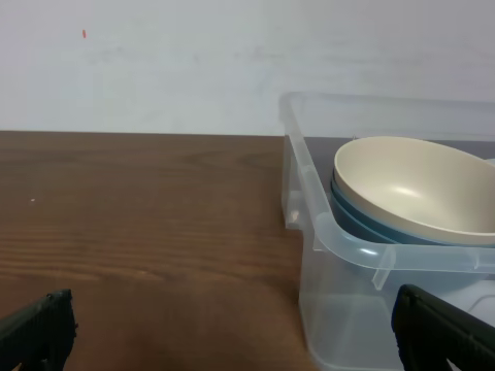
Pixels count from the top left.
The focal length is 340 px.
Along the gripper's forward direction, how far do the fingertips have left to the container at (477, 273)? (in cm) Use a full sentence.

Moving straight along its axis, the tool tip reaches the level of the container at (477, 273) after 7.1 centimeters.

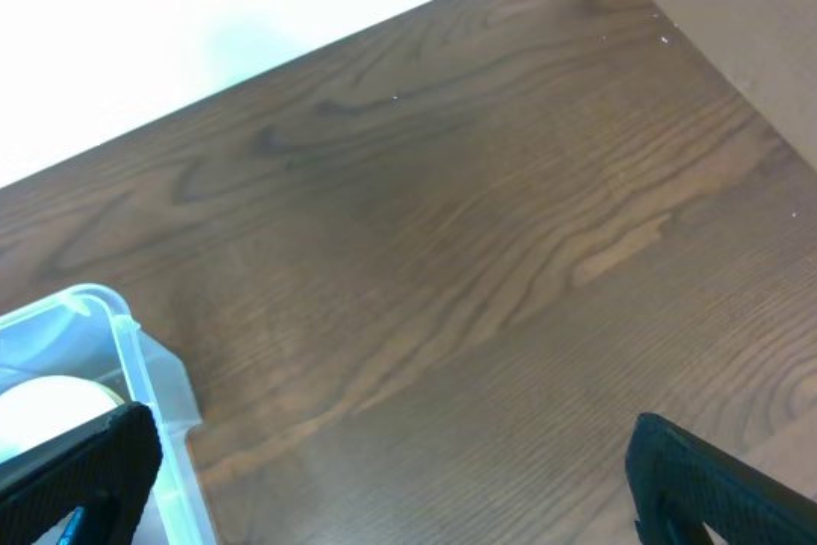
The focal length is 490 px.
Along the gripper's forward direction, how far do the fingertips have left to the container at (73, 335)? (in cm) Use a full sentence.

Moving straight along its axis, the tool tip reaches the level of the container at (73, 335) after 20.4 centimeters.

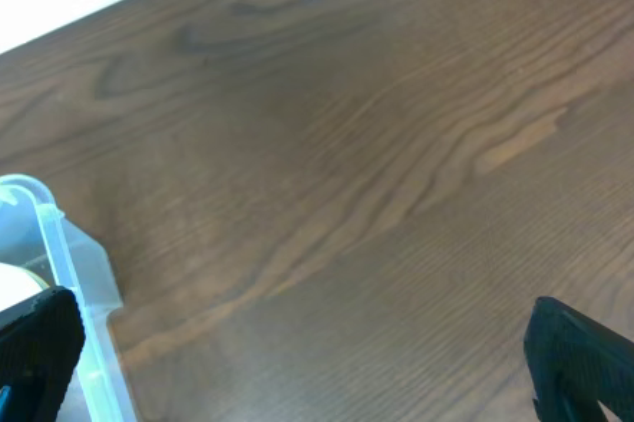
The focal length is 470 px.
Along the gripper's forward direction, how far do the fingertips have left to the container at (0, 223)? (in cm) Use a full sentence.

Moving straight along its axis, the tool tip reaches the level of the container at (0, 223) after 20.4 centimeters.

